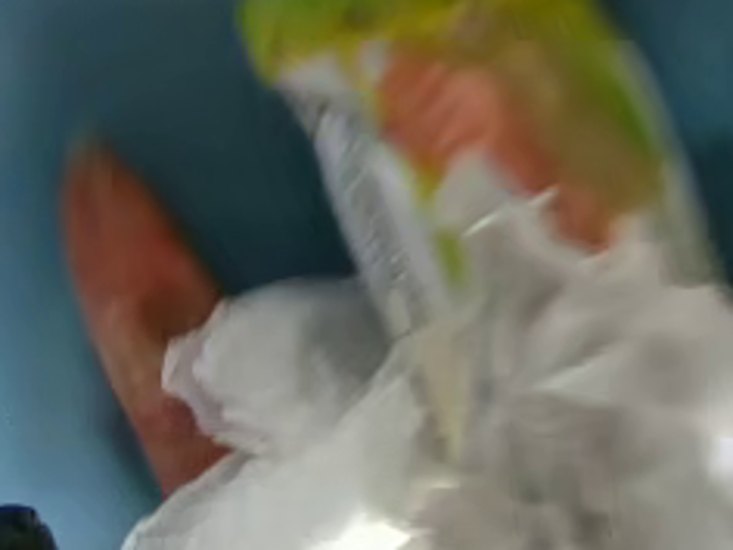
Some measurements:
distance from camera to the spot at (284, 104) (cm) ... 17
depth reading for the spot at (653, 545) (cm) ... 12
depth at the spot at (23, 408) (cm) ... 17
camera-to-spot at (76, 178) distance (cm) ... 17
